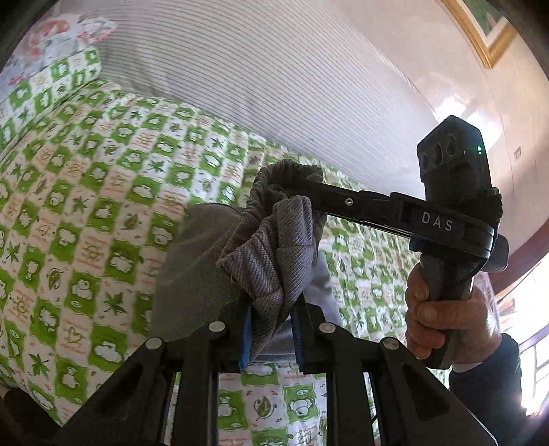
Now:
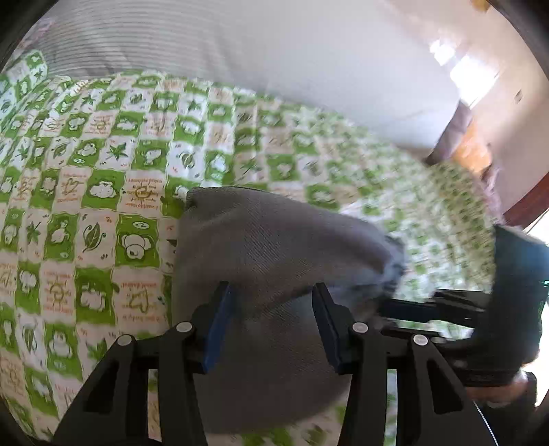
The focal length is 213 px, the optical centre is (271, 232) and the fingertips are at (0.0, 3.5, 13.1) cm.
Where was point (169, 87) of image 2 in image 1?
[200, 123]
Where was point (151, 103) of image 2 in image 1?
[185, 133]
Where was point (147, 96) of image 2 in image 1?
[183, 127]
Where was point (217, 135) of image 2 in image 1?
[230, 171]
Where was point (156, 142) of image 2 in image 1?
[186, 166]
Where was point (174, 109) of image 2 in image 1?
[202, 143]
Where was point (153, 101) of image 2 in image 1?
[187, 132]
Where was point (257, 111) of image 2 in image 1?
[265, 156]
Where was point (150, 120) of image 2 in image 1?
[183, 148]
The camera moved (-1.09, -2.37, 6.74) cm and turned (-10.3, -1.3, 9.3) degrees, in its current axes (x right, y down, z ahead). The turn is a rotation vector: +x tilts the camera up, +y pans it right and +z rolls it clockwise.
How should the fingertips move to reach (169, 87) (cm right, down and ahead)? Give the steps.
In image 1: (200, 123)
Lens distortion: too large to triangulate
Estimated depth ≈ 19.5 cm
Right of the camera ≈ -12.7 cm
Down from the camera ≈ -18.0 cm
Offset = (right, down, depth) - fingertips = (-12.7, -18.0, 19.5) - (0.0, 3.5, 13.1) = (-12.7, -21.5, 6.4) cm
Is that point where the fingertips would close? no
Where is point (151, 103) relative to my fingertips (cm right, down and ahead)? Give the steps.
In image 1: (185, 133)
Lens distortion: too large to triangulate
Estimated depth ≈ 17.8 cm
Right of the camera ≈ -13.7 cm
Down from the camera ≈ -14.6 cm
Offset = (right, down, depth) - fingertips = (-13.7, -14.6, 17.8) - (0.0, 3.5, 13.1) = (-13.7, -18.1, 4.7) cm
Is that point where the fingertips would close? no
